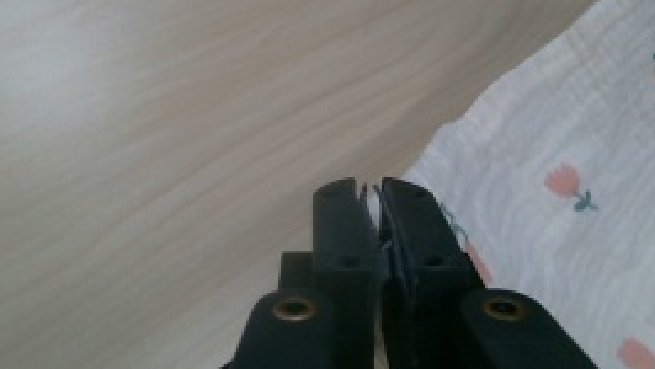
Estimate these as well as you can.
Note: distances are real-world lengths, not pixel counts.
The spot at (x=373, y=45) and the spot at (x=589, y=252) sit about 16.7 cm from each other.
As the crow flies, the spot at (x=185, y=107) to the spot at (x=48, y=247) is 9.3 cm.
The distance from the spot at (x=547, y=129) to the spot at (x=646, y=269) is 7.6 cm.
The spot at (x=225, y=261) is at a depth of 20.5 cm.
For the spot at (x=373, y=45) versus the spot at (x=646, y=269), closer to the camera is the spot at (x=646, y=269).
